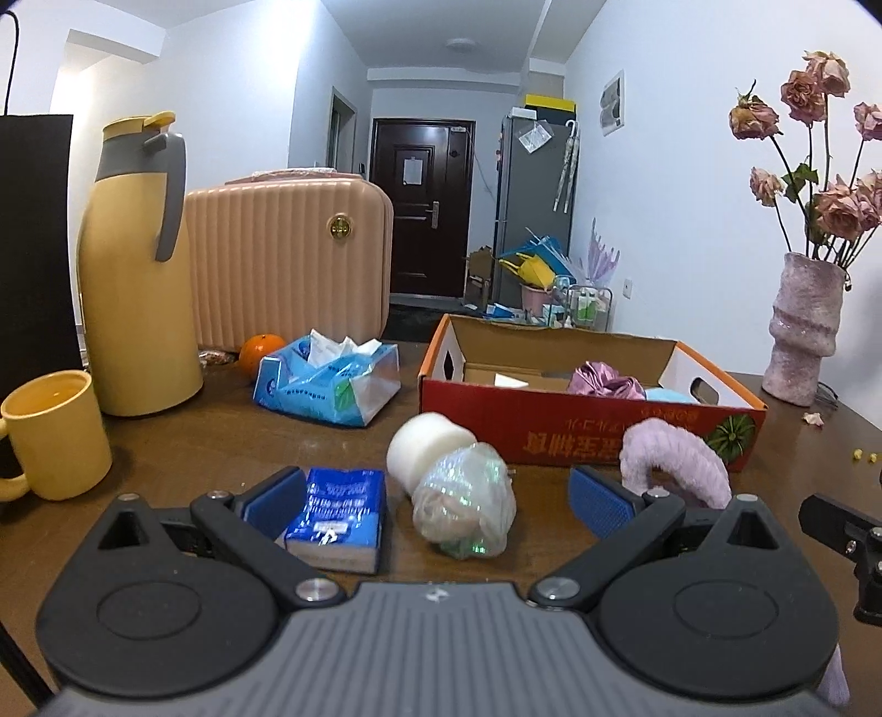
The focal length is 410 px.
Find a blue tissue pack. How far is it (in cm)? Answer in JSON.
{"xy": [344, 391], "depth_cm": 36.7}
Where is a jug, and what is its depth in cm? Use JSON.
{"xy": [133, 252], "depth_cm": 29.8}
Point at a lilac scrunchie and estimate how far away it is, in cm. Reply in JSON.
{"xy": [595, 376], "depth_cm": 43.4}
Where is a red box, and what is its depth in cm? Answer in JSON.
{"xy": [537, 424], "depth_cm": 31.9}
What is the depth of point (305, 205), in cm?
44.6
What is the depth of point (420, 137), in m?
4.16
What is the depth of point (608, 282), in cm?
205.3
